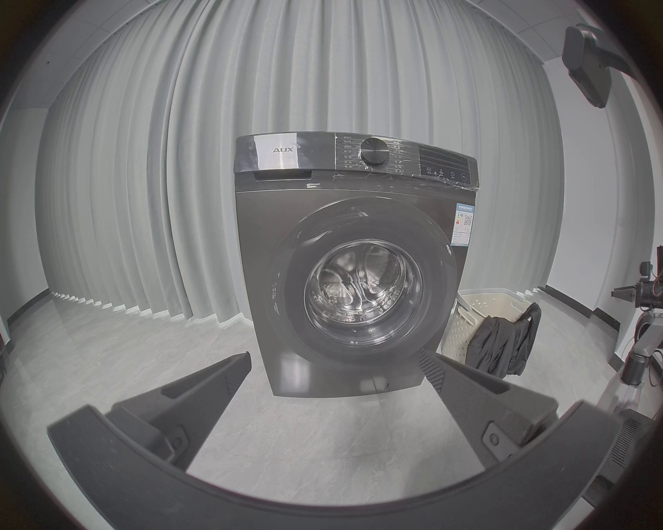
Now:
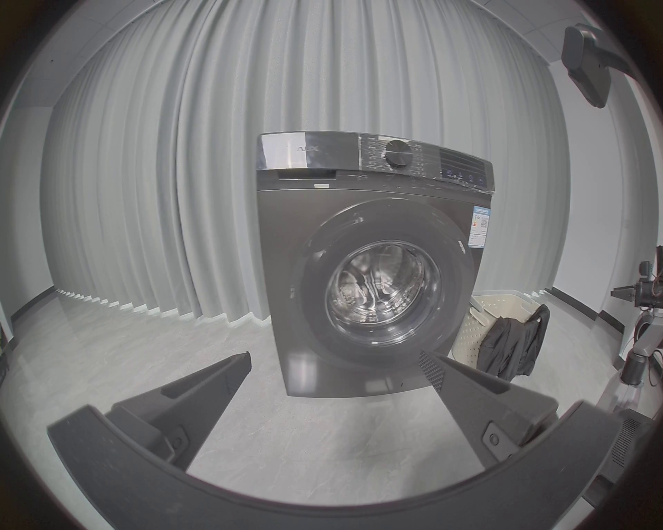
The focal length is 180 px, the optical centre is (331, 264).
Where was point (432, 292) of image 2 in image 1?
[415, 291]
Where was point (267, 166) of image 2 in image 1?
[244, 167]
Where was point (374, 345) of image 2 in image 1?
[352, 345]
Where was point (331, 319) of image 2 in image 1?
[311, 319]
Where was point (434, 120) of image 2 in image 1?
[423, 119]
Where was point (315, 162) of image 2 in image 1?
[291, 162]
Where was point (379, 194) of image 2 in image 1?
[356, 193]
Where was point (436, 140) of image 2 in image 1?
[424, 138]
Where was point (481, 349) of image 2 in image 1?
[470, 348]
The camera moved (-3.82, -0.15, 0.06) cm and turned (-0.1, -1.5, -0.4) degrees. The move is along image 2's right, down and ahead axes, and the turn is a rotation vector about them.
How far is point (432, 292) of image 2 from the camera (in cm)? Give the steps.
In image 1: (415, 291)
Lens distortion: too large to triangulate
Estimated depth: about 44.8 cm
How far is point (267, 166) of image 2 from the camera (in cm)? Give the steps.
In image 1: (244, 167)
Lens distortion: too large to triangulate
Estimated depth: about 32.3 cm
